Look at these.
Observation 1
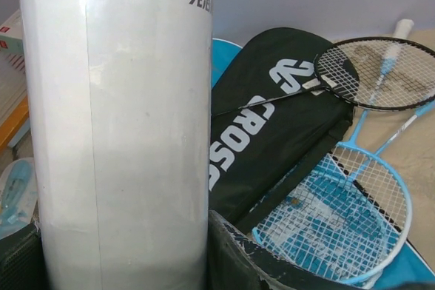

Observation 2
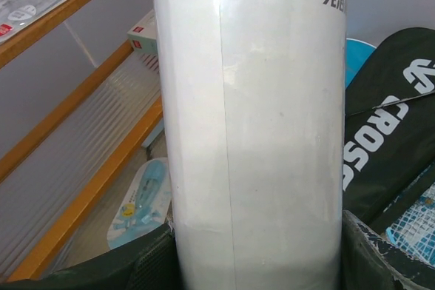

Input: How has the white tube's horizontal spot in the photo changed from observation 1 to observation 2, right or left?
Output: Right
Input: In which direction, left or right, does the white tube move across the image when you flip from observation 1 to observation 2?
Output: Right
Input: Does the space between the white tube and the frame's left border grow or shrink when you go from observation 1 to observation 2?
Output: Grow
